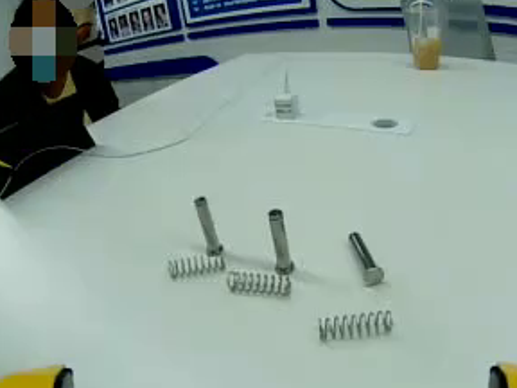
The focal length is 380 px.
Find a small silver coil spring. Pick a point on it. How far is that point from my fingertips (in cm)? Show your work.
Where the fingertips would meet: pixel (294, 367), depth ≈ 12.5 cm
Small silver coil spring: pixel (354, 326), depth ≈ 24.9 cm
Ahead = object depth - fingertip depth = 24.9 - 12.5 = 12.4 cm
Right of the fingertips ≈ 4.6 cm
Down from the fingertips ≈ 3.0 cm
Straight-line distance = √(ahead² + right² + down²) = √(12.4² + 4.6² + 3.0²) = 13.6 cm
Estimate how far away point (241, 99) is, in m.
0.785
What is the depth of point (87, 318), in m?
0.287
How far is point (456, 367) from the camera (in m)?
0.208
